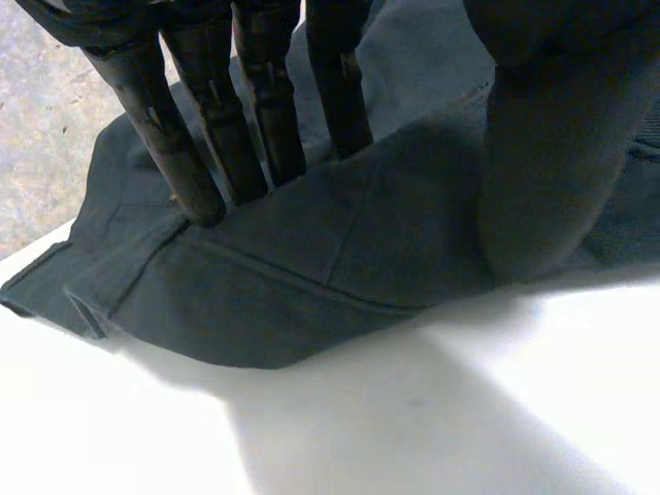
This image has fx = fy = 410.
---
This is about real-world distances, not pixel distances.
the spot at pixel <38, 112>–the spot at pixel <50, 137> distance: 1.2 inches.
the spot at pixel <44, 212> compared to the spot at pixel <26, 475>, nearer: The spot at pixel <26, 475>.
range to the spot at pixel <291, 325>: 8.0 inches.
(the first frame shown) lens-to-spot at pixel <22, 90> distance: 19.1 inches.
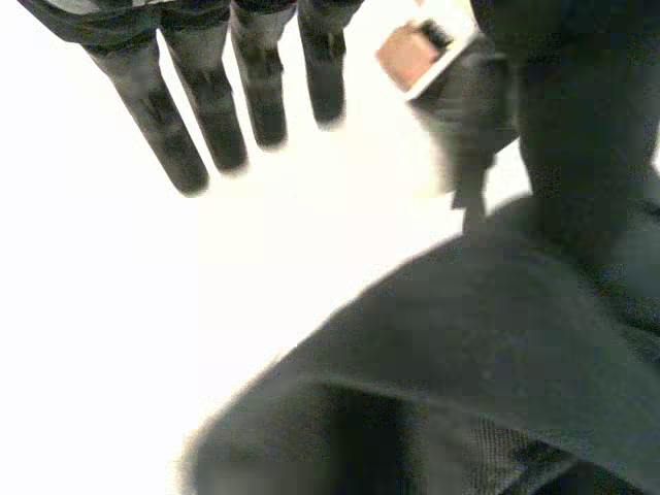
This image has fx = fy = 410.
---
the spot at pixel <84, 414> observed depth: 20.1 inches.
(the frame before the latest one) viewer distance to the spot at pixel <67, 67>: 19.7 inches.
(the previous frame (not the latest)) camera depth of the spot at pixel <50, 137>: 20.1 inches.
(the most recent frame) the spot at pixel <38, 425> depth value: 18.8 inches.
